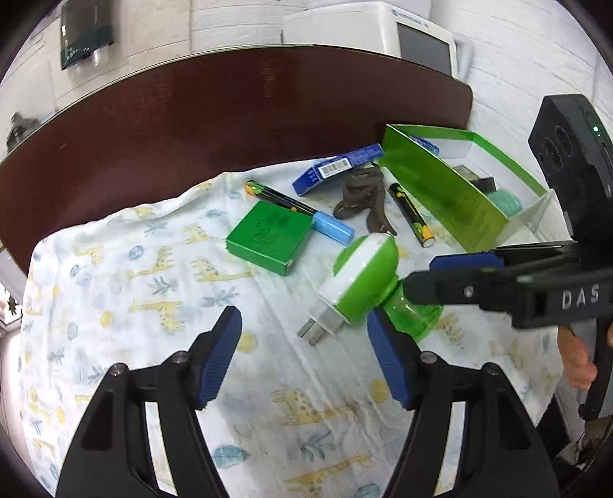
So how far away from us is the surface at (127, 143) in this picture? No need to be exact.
Relative to the camera, the surface at (127, 143) sits at a depth of 17 centimeters.
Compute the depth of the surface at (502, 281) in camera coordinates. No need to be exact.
The z-distance from the camera to the surface at (502, 281) is 8 centimeters.
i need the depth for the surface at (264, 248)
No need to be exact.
Looking through the camera, the surface at (264, 248) is about 19 centimeters away.
